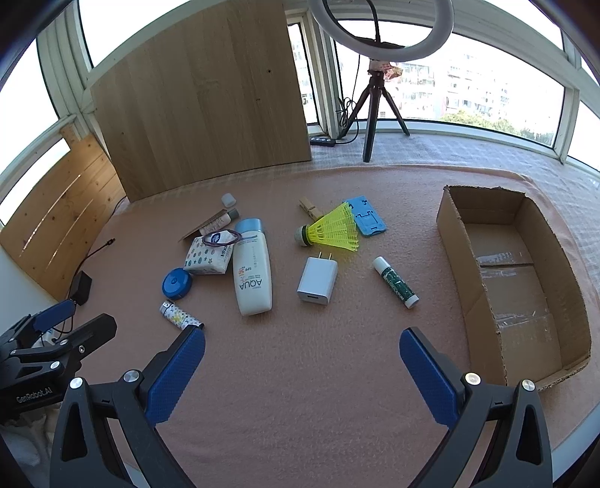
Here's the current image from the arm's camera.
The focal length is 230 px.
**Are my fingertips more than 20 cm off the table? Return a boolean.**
False.

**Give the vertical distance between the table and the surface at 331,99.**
~10.3 cm.

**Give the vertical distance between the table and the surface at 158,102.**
~22.4 cm.

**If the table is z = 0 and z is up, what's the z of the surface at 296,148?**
~2.8 cm.

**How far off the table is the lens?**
~23.0 cm.

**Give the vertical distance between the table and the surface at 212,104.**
~16.5 cm.

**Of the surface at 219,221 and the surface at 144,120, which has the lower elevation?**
The surface at 219,221.

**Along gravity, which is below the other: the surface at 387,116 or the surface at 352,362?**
The surface at 352,362.

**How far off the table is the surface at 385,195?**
~0.0 cm.

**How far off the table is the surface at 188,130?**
~12.8 cm.

